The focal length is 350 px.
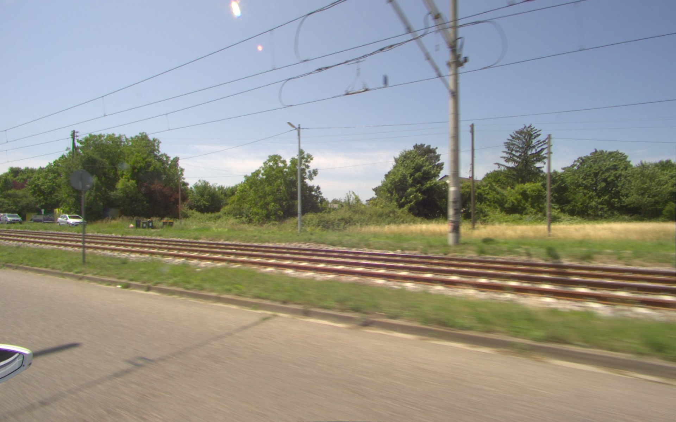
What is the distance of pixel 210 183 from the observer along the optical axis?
179ft

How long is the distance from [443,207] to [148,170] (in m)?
42.1

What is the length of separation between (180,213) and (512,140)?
7006 centimetres

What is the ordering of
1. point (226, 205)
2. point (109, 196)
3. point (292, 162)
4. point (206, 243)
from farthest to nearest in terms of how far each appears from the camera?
point (226, 205) > point (109, 196) > point (292, 162) > point (206, 243)

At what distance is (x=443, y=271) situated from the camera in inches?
343

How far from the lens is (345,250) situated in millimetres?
14443

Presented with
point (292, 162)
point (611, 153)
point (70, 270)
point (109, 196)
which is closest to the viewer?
point (70, 270)

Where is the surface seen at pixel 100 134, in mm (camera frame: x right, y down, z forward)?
(-33188, -11171, 48228)

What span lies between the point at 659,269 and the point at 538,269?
3.02m

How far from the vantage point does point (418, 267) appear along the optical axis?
8999 millimetres

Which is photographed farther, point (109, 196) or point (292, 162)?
point (109, 196)

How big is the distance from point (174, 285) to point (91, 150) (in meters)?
46.5

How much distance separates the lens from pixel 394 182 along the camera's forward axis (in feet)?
143

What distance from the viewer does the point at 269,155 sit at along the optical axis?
4089cm

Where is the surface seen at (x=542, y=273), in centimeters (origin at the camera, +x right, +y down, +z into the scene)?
(527, 140, 895)

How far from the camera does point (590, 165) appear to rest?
7490 centimetres

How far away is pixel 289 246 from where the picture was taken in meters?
15.9

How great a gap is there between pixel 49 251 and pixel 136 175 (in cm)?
4261

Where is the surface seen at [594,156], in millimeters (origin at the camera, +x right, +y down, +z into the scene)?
(58304, -13385, 78720)

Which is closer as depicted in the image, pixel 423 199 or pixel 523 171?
pixel 423 199

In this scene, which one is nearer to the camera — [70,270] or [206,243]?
[70,270]

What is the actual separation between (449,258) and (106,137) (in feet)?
175

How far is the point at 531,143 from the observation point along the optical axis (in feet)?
244
